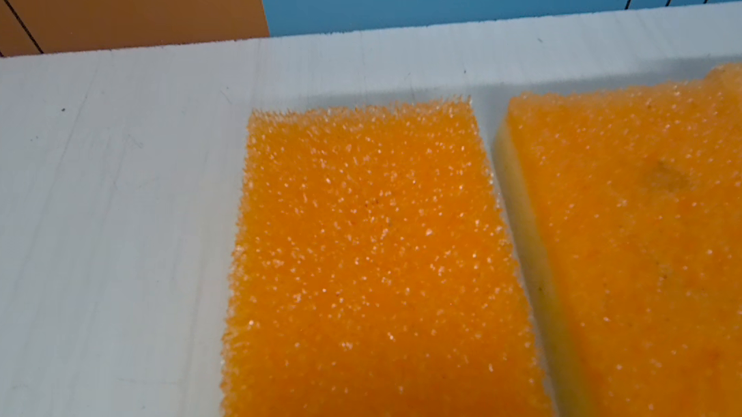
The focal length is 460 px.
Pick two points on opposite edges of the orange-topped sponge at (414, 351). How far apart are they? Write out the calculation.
Real span: about 6.6 cm
Edges: (224, 363), (535, 345)
Span in the image = sqrt((535 - 224)^2 + (363 - 345)^2) = 312 px
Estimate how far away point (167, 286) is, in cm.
13.2
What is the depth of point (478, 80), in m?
0.177
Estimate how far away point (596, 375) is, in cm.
9.6
